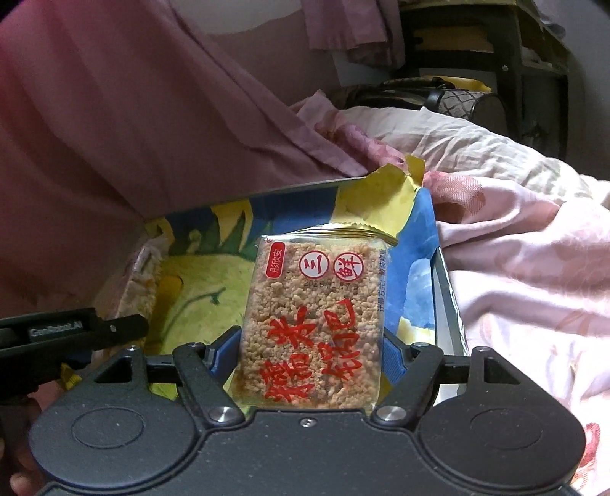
**Question:** How far back from the lens is pixel [224, 243]?
**Answer:** Around 0.305 m

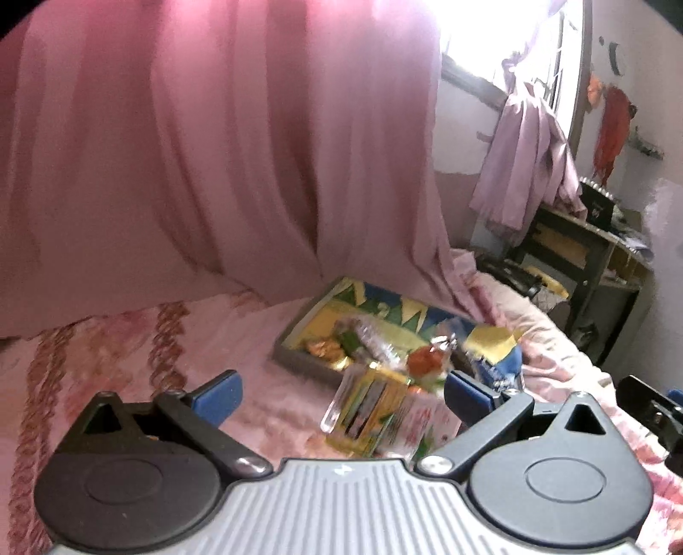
**Question:** How far back from the lens is pixel [96, 179]?
**Answer:** Around 0.381 m

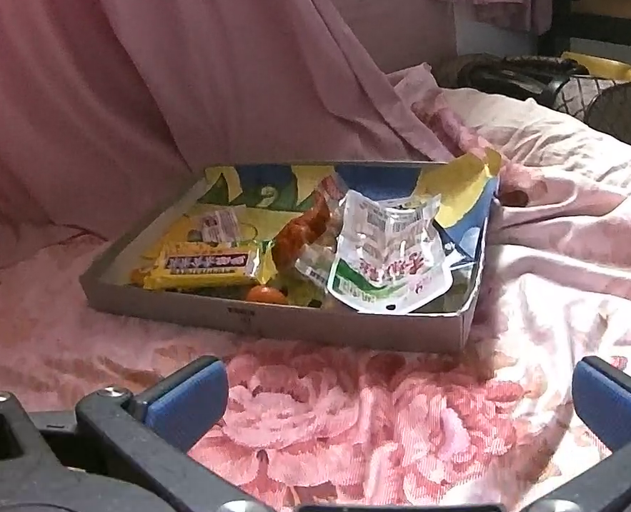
**Question:** How far back from the lens is pixel [264, 57]?
**Answer:** Around 0.710 m

